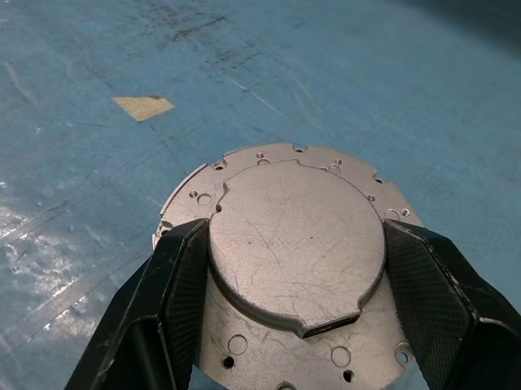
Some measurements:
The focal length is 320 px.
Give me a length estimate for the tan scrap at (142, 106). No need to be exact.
0.03 metres
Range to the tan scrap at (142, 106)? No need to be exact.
0.18 metres
